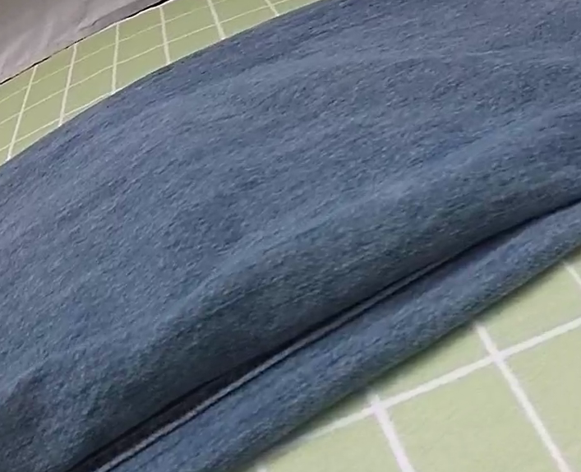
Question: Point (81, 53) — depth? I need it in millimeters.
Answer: 463mm

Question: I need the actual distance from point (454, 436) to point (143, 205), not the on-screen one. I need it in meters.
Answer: 0.164m

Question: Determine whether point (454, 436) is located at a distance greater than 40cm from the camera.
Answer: No

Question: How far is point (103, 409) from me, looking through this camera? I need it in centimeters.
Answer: 17.1cm

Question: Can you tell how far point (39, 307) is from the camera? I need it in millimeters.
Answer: 238mm

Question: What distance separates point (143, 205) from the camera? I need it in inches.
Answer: 10.2in

